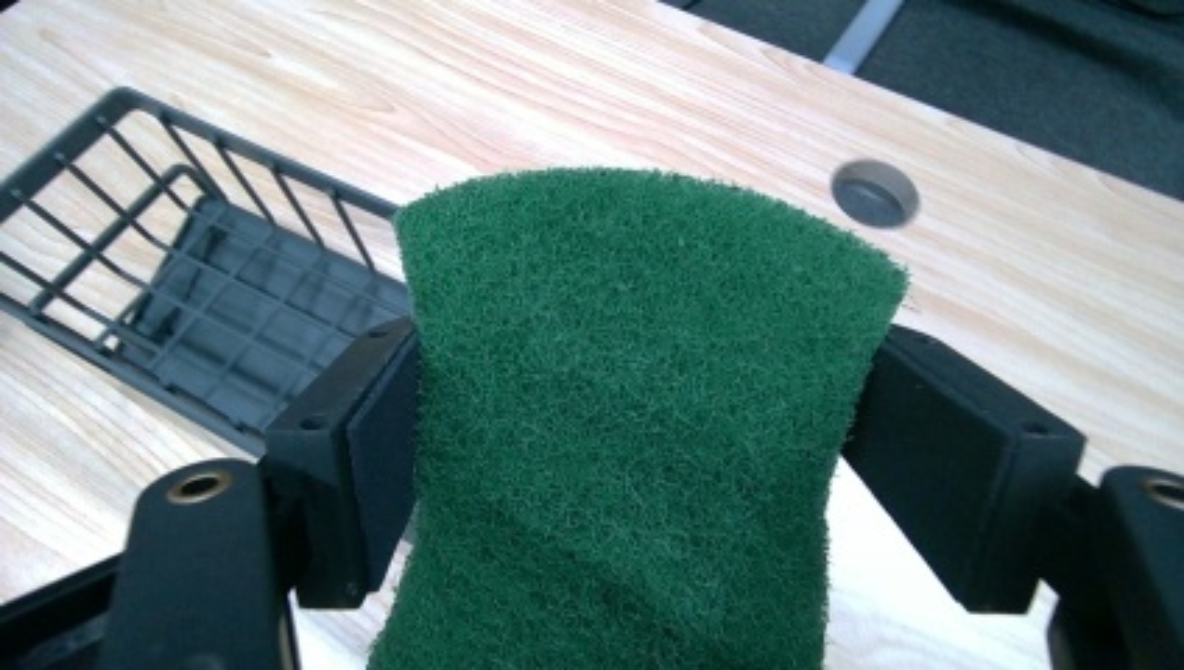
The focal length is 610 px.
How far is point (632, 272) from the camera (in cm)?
7.4
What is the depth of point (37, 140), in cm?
35.1
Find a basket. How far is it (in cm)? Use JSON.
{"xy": [199, 261], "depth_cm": 25.9}
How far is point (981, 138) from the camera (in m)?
0.36
